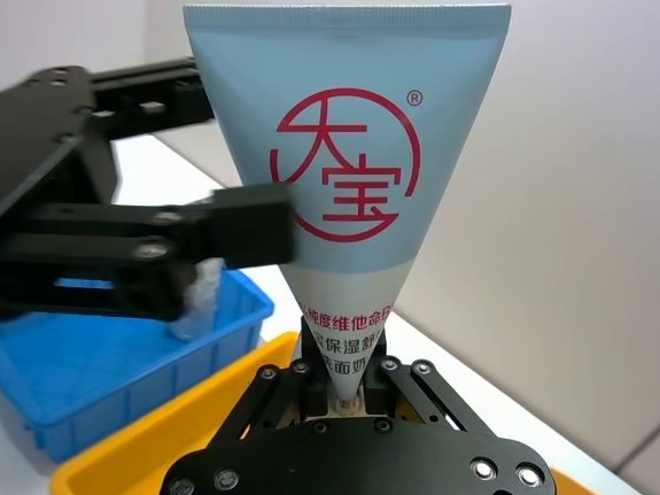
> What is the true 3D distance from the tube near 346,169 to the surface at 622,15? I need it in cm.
About 38.6cm apart.
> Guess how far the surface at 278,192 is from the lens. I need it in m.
It's about 0.106m away.
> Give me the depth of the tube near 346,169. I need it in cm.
10.5cm or so.
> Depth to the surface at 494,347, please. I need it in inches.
21.8in.
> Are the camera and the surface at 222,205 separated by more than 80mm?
Yes
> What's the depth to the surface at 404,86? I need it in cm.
The depth is 9.9cm.
